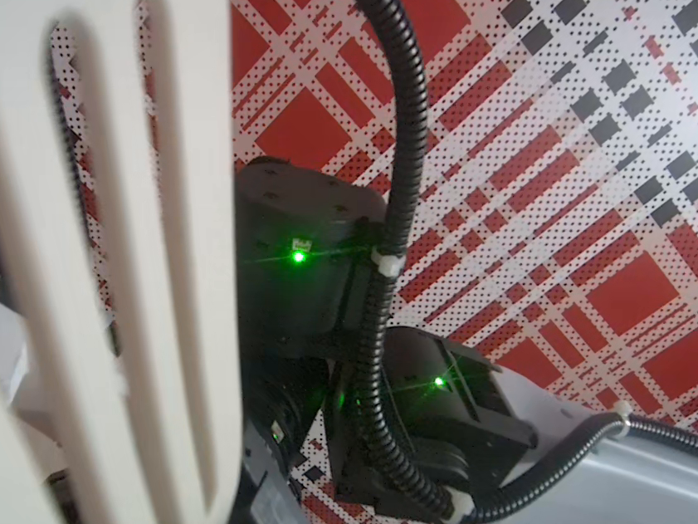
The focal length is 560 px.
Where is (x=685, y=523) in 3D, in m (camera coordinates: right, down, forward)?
(0.160, 0.120, 0.307)

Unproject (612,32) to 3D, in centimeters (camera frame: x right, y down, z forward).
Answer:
(22.8, -19.2, 55.5)

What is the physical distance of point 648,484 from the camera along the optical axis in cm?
29.3

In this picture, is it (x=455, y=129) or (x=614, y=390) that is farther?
(x=614, y=390)

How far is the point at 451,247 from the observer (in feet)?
2.04

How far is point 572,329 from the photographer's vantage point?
0.68 meters

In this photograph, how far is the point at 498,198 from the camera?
60.6 centimetres

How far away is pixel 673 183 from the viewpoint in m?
0.62

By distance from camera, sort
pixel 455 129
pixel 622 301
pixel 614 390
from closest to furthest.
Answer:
pixel 455 129 → pixel 622 301 → pixel 614 390

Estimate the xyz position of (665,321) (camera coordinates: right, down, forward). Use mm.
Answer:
(334, 61, 684)

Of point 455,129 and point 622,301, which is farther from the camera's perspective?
point 622,301

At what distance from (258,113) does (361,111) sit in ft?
0.33

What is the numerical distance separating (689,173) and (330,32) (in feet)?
1.23

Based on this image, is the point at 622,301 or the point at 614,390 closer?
the point at 622,301

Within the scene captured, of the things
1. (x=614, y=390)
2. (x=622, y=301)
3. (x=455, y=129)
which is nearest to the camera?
(x=455, y=129)

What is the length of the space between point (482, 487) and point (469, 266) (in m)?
0.39

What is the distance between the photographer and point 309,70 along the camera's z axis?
0.54 metres

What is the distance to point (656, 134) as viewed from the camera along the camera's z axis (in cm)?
59.7

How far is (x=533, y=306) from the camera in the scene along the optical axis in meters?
0.66

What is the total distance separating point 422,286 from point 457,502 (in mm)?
397

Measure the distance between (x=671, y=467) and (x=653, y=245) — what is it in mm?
388

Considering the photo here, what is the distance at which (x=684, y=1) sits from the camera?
55.2 centimetres

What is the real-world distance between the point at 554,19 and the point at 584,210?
180mm
